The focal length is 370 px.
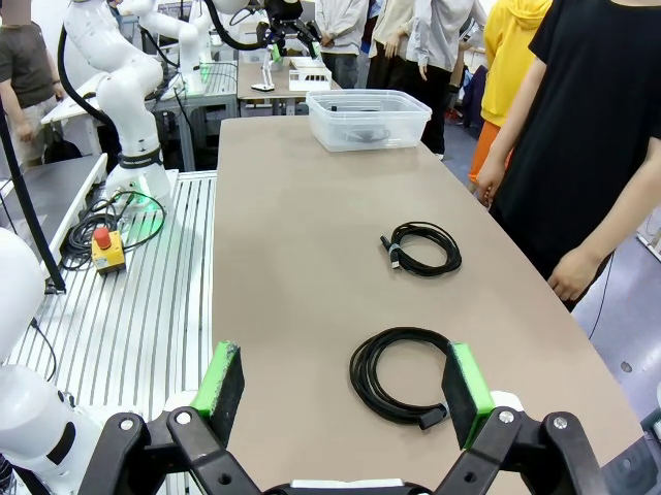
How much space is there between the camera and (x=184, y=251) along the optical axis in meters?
0.848

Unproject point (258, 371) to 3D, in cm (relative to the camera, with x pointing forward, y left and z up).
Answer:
(46.4, 9.6, -15.2)

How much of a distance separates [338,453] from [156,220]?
79.4 cm

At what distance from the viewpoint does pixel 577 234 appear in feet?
2.245

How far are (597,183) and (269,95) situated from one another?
1703 mm

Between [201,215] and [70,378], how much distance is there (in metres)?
0.555

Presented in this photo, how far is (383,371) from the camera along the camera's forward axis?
0.478 metres

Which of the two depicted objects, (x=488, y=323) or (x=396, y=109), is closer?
(x=488, y=323)

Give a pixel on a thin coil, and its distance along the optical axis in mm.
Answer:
(423, 249), 680 mm

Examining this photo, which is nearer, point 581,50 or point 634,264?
point 581,50

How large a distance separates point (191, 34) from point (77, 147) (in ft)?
3.009

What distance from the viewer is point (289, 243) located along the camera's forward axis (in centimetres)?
66.7

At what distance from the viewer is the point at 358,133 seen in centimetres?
94.0

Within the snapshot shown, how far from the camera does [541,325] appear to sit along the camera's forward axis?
551mm

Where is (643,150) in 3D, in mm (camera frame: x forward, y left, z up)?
(514, -596, 201)

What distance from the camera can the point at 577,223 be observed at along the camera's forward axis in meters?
0.678

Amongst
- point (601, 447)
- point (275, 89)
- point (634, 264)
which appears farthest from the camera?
point (634, 264)

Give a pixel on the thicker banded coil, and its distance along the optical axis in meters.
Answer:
(398, 376), 0.472 meters

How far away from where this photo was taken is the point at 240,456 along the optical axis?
1.228ft
